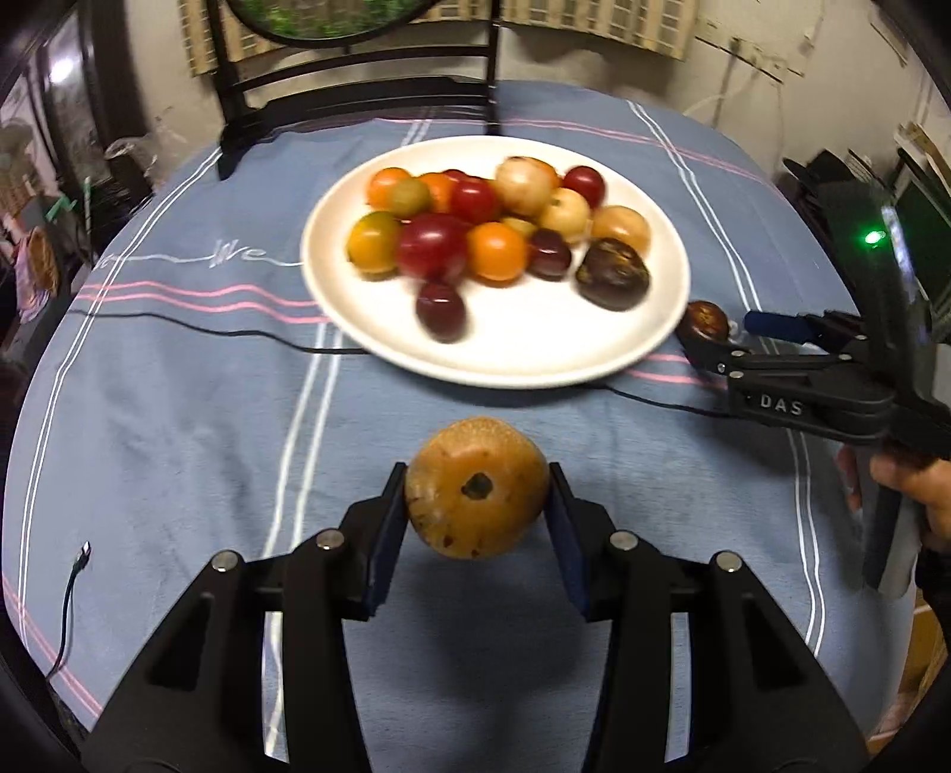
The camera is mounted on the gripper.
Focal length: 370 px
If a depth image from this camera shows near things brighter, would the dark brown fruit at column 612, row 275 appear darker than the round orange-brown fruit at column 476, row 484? yes
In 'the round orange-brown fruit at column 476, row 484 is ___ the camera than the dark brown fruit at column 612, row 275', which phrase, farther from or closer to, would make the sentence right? closer to
